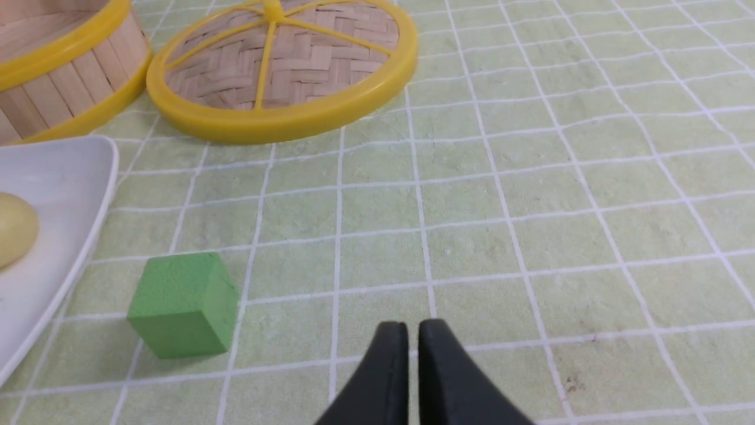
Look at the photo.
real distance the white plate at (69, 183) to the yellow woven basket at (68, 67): 93 millimetres
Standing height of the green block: 36 millimetres
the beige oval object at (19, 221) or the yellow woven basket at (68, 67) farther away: the yellow woven basket
